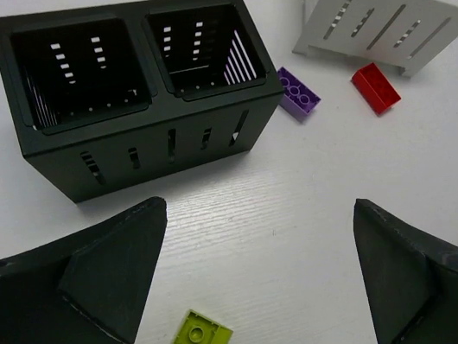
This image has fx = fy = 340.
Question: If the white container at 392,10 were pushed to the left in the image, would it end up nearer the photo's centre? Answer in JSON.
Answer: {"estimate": "yes"}

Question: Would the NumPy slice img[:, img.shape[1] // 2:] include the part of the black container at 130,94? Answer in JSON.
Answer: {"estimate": "no"}

